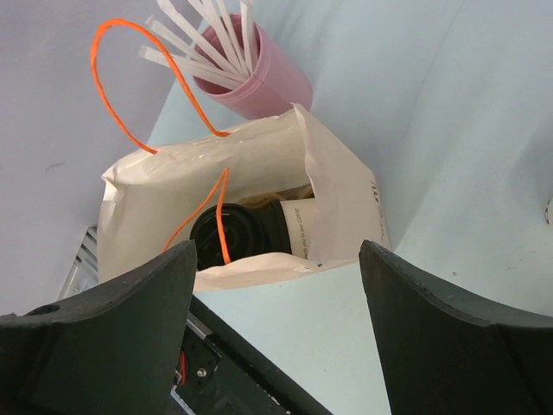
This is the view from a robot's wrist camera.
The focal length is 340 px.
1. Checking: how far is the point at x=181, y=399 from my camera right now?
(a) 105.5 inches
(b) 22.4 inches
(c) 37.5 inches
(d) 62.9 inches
b
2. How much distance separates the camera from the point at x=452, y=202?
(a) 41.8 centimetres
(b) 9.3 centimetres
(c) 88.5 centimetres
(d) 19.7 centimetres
a
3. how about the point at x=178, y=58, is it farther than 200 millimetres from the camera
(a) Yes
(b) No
a
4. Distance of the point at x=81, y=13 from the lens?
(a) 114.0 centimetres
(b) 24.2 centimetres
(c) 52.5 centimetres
c
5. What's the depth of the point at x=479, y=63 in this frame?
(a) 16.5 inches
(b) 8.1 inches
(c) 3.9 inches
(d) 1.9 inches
a
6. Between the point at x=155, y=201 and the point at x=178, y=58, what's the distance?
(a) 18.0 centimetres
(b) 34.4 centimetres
a
